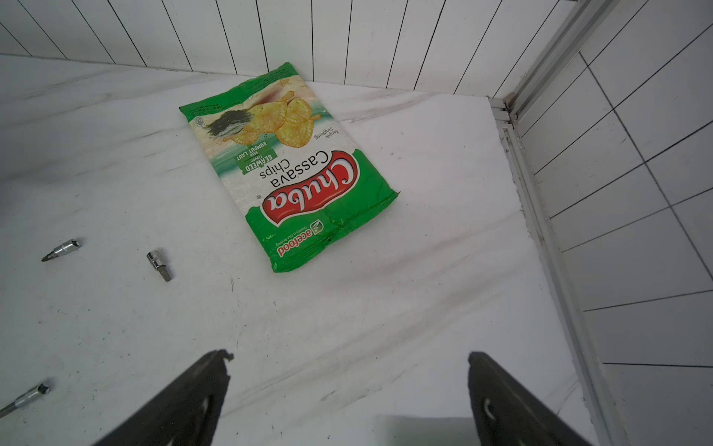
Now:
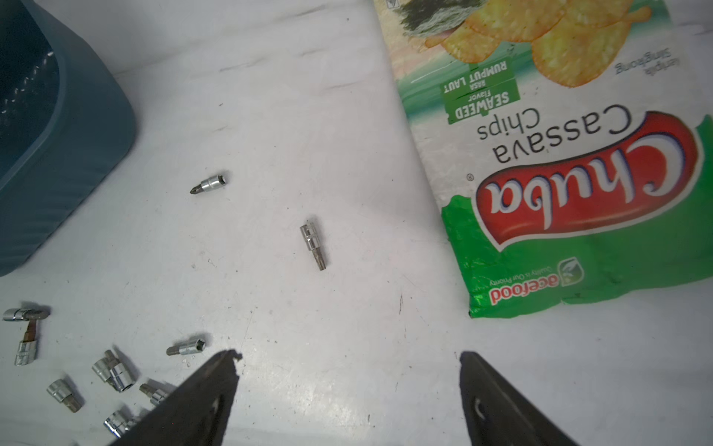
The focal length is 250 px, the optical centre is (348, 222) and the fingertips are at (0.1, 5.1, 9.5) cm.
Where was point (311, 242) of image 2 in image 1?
[155, 263]
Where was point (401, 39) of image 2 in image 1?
[208, 140]
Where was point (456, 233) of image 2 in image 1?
[255, 226]
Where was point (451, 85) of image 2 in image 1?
[240, 156]
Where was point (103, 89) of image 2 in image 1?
out of view
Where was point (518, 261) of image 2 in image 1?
[289, 229]
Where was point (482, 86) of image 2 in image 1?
[256, 154]
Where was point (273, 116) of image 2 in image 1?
[123, 194]
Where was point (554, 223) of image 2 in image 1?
[306, 207]
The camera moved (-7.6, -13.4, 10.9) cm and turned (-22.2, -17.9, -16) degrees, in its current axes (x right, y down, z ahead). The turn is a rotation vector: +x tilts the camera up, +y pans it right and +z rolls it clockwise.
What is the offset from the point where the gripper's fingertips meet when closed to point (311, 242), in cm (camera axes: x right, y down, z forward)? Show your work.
Match in image 1: (155, 263)
Lens distortion: small
With the camera's turn undone = (155, 263) rotated by (22.2, 17.9, 16) degrees = (262, 128)
Shift in y = 128 - 242 = -114 px
Pixels from centre = 128 - 222 = -94 px
Depth = (focal length * move down - pixels from centre * move ahead) / shift = (250 * (-13.4) - (-94) * 10.9) / (-114) = (-3350 - (-1024.6)) / (-114) = -2325.4 / (-114) = 20.4 cm
Right of the camera = (x - centre x) * depth / focal length = (311 - 348) * 20.4 / 250 = -3.0 cm
Down from the camera = (y - centre y) * depth / focal length = (242 - 222) * 20.4 / 250 = 1.6 cm
Offset = (right, down, depth) - fingertips = (-3.0, 1.6, 20.4) - (0.1, 5.1, 9.5) = (-3.1, -3.5, 10.9) cm
Between the fingers? no
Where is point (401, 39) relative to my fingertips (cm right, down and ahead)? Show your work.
Match in image 1: (208, 140)
Lens distortion: small
With the camera's turn undone = (208, 140) rotated by (22.2, 17.9, 16) degrees = (321, -4)
Shift in x = 321 - 401 = -80 px
Pixels from centre = 321 - 348 = -27 px
Depth = (focal length * move right - pixels from centre * move ahead) / shift = (250 * (-7.6) - (-27) * 10.9) / (-80) = (-1900 - (-294.3)) / (-80) = -1605.7 / (-80) = 20.1 cm
Right of the camera ~ 4.3 cm
Down from the camera ~ -13.7 cm
Offset = (right, down, depth) - fingertips = (4.3, -13.7, 20.1) - (0.1, 5.1, 9.5) = (4.2, -18.8, 10.6) cm
Between the fingers? no
